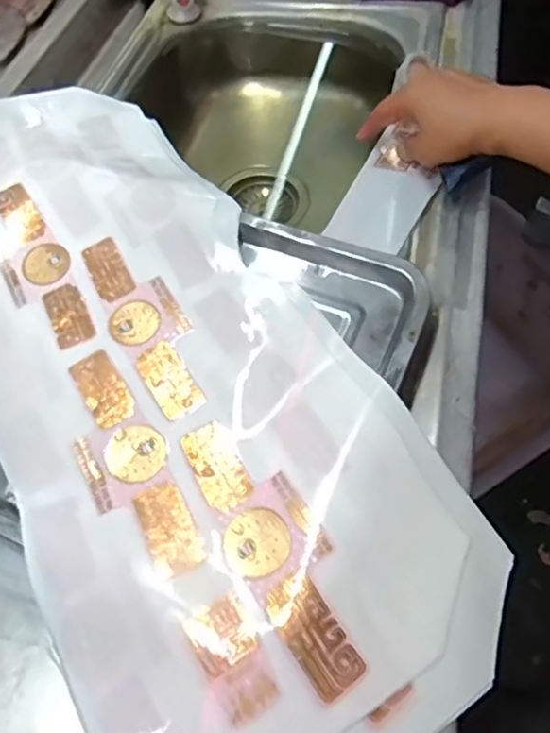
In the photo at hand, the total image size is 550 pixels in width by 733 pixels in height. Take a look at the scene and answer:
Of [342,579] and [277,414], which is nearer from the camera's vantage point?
[342,579]

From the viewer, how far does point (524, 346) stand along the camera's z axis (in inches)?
47.36

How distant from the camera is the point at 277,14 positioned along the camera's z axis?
2.351 feet

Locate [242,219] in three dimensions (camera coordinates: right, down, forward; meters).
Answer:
(-0.027, -0.123, 0.498)

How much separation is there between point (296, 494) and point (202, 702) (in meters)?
0.119

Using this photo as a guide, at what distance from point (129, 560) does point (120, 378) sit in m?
0.132

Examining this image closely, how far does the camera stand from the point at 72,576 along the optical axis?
374 millimetres

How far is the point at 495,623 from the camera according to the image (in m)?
0.351

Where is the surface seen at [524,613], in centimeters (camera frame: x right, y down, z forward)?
(38.7, 37.7, 97.6)

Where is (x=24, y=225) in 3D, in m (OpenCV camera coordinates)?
(-0.218, -0.124, 0.521)

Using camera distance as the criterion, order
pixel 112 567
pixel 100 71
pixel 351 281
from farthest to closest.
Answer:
pixel 100 71 → pixel 351 281 → pixel 112 567

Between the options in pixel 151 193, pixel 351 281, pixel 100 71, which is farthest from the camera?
pixel 100 71

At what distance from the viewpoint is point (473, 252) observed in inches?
19.25

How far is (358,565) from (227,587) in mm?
76

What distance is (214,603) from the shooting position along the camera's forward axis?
0.354 meters

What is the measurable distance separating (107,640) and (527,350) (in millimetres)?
1047

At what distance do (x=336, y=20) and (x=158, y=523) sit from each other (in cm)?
62.3

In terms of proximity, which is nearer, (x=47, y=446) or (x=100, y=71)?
(x=47, y=446)

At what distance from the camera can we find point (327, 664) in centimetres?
33.3

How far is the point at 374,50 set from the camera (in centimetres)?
72.4

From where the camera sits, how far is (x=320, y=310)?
45.9 cm

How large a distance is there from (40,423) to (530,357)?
1011 millimetres

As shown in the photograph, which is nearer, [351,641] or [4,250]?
[351,641]
